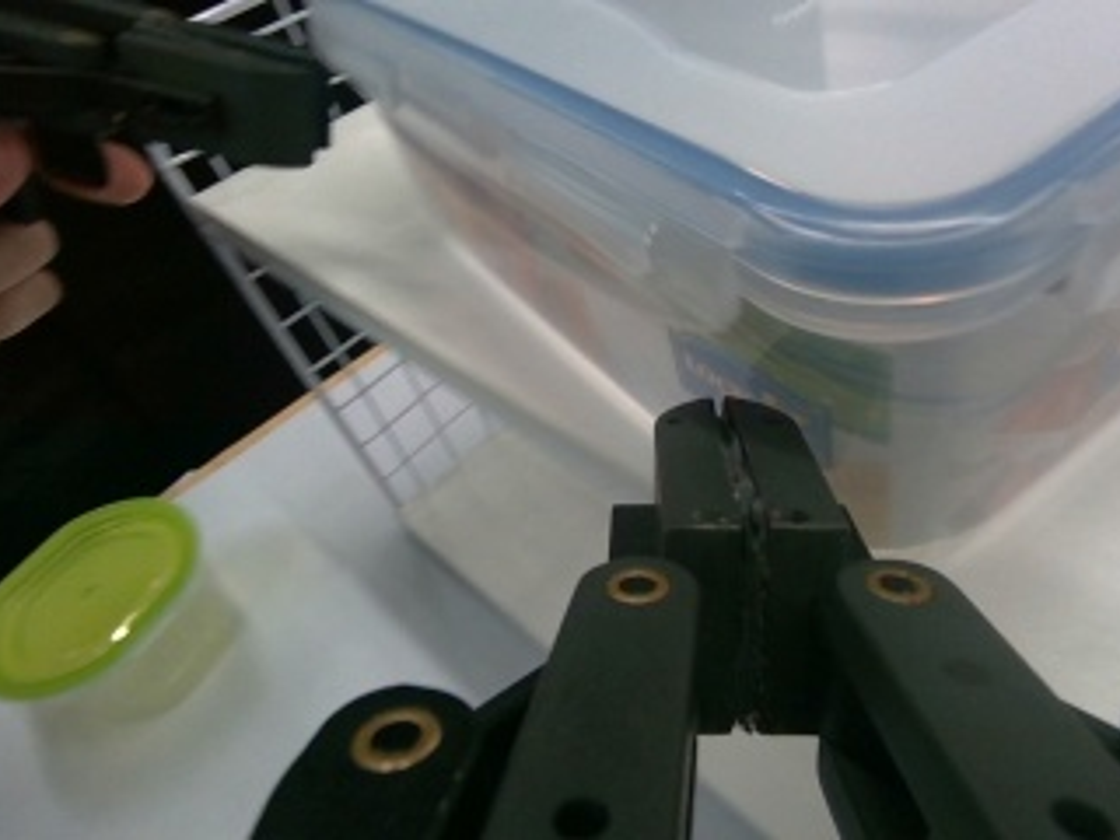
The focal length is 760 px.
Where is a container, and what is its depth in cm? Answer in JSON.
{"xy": [99, 631], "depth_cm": 33.8}
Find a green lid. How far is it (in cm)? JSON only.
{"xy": [54, 624], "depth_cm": 34.5}
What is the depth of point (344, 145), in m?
0.29
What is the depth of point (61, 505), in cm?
113.6
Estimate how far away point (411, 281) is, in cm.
21.8
